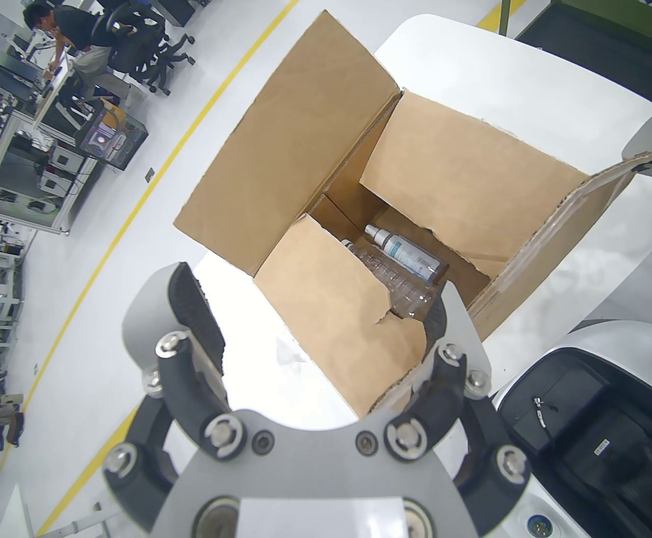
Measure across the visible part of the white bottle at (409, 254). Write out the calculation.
True span ≈ 14.6 cm
Edge pixels: (367, 225), (440, 275)
Apparent span = sqrt((440 - 367)^2 + (275 - 225)^2) = 88 px
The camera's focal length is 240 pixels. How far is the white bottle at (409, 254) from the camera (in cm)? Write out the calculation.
Depth = focal length * true span / apparent span = 240 * 14.6 / 88 = 39.8 cm
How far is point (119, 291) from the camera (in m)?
1.863
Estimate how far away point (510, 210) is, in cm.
23.2
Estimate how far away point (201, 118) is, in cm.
184.1
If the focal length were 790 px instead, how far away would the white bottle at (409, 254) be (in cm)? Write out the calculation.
Depth = focal length * true span / apparent span = 790 * 14.6 / 88 = 131.1 cm
